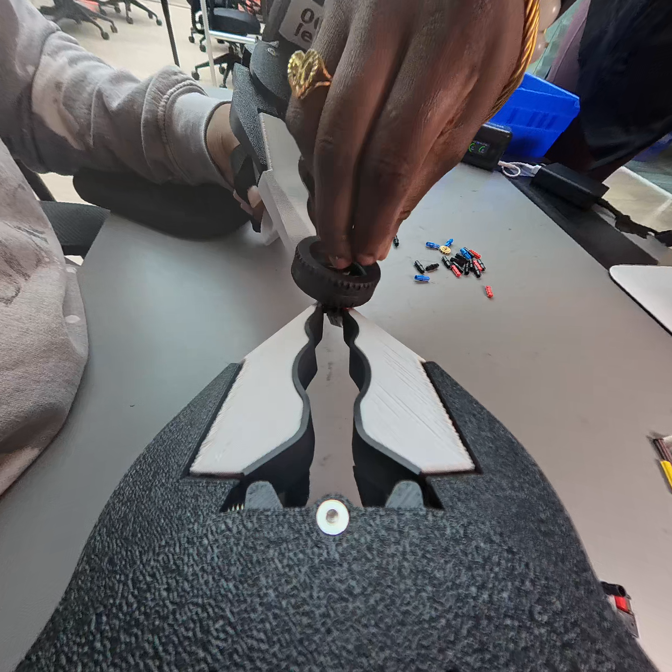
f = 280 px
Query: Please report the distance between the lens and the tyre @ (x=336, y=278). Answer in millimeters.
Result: approximately 119 millimeters
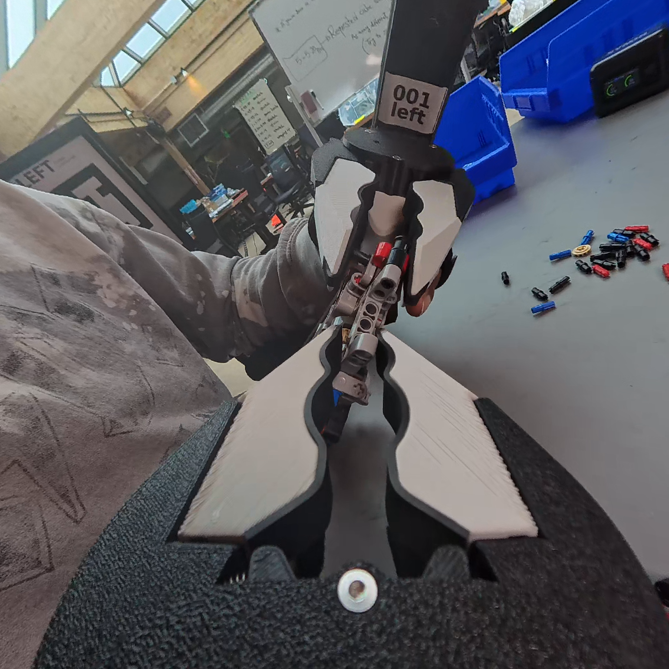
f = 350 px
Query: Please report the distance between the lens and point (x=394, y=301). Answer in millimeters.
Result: approximately 142 millimeters
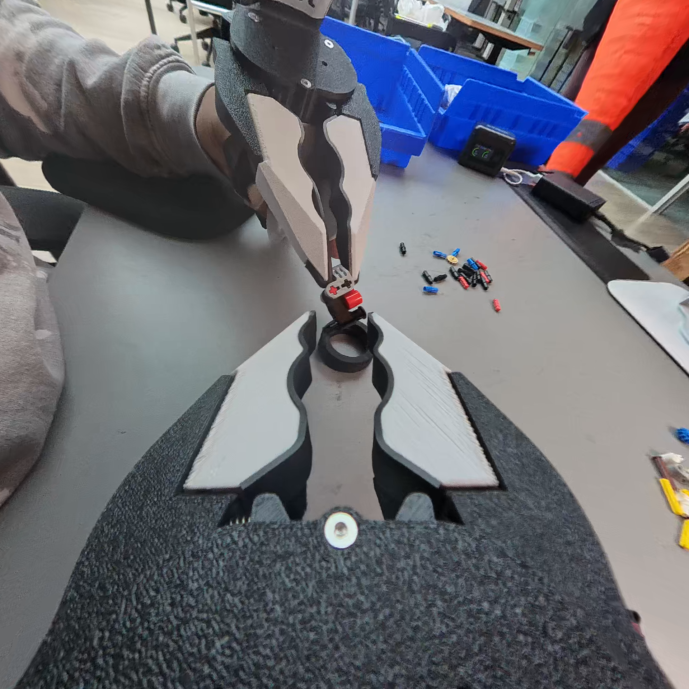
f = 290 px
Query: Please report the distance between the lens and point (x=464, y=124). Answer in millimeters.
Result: approximately 521 millimeters
